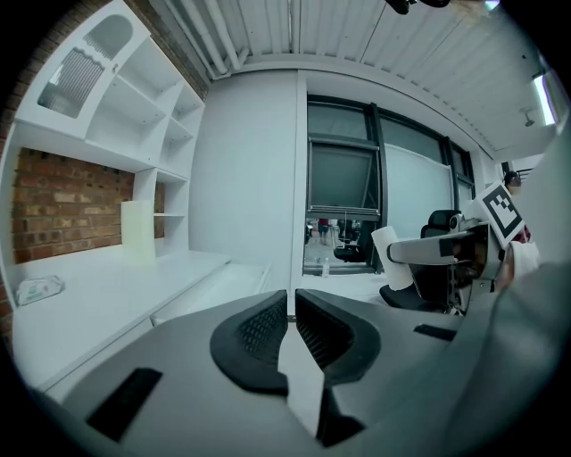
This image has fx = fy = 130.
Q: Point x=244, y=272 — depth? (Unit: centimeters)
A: 79.4 cm or so.
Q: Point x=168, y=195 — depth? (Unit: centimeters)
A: 78.4 cm or so.
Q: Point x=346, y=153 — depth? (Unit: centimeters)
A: 142.4 cm or so.
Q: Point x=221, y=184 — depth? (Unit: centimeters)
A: 107.6 cm or so.
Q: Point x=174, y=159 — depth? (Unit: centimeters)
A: 76.4 cm or so.
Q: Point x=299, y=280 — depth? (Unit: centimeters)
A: 114.4 cm or so.
